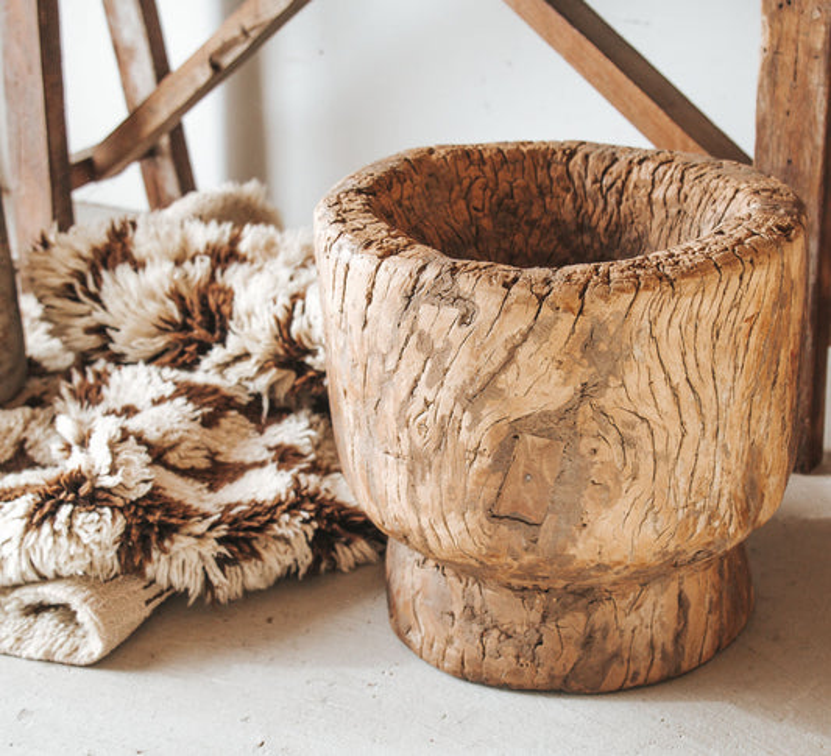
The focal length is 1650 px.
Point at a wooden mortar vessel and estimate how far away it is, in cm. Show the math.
Pixel: (563, 396)
Edges: (540, 144), (591, 691)
Size in pixels = sqrt((591 - 540)^2 + (691 - 144)^2) = 549 px
Actual size: about 42.0 cm
Distance from the camera = focal length * actual size / size in pixels = 1650 * 42.0 / 549 = 126.2 cm
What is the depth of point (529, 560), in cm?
126.4
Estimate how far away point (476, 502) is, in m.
1.248
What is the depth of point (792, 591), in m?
1.487
